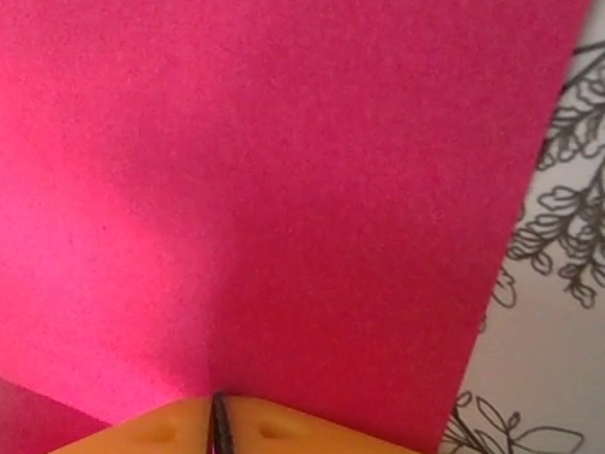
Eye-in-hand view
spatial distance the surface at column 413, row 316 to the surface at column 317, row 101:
1.0 in
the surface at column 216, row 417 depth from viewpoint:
3.3 in
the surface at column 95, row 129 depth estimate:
3.0 in
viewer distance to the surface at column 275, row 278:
3.0 in
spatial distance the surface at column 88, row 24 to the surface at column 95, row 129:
0.5 in
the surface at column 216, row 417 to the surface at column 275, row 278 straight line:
0.8 in
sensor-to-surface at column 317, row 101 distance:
2.5 in
